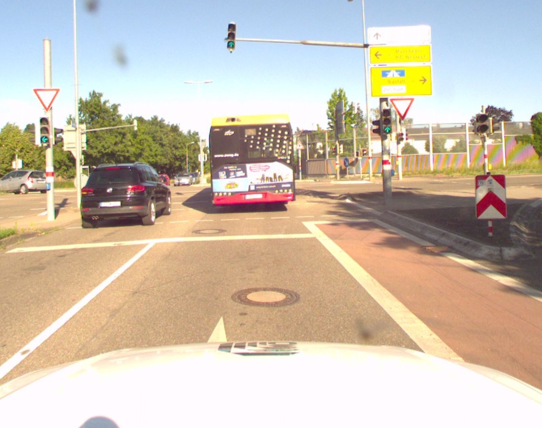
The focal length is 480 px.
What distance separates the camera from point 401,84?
15.4m

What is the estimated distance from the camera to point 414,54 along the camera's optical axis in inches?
602

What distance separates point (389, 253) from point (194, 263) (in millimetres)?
3170

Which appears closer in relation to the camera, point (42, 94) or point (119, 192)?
point (119, 192)

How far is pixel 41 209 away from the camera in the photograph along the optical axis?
62.5 ft

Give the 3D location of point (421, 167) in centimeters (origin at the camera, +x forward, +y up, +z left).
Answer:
(4993, 488, -1527)

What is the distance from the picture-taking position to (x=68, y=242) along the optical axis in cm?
1035

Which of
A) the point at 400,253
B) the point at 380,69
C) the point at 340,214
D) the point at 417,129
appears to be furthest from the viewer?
the point at 417,129

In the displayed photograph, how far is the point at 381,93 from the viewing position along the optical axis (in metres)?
15.4

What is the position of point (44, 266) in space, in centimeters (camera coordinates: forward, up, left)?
(766, -81, 363)

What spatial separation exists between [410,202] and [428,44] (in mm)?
5098

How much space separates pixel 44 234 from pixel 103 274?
569cm

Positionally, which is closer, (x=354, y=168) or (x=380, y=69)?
(x=380, y=69)

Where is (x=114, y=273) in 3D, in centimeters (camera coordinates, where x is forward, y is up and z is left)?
(689, -82, 225)

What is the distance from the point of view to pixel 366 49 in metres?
15.3

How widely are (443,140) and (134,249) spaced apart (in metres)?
56.5

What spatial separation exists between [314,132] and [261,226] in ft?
158

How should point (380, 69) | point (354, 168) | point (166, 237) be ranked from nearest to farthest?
1. point (166, 237)
2. point (380, 69)
3. point (354, 168)

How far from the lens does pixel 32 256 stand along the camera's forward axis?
8671mm

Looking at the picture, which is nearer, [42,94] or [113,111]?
[42,94]

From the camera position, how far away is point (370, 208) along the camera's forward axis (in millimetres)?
15559

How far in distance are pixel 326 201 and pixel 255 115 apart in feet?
18.1

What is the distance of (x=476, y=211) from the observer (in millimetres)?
8439
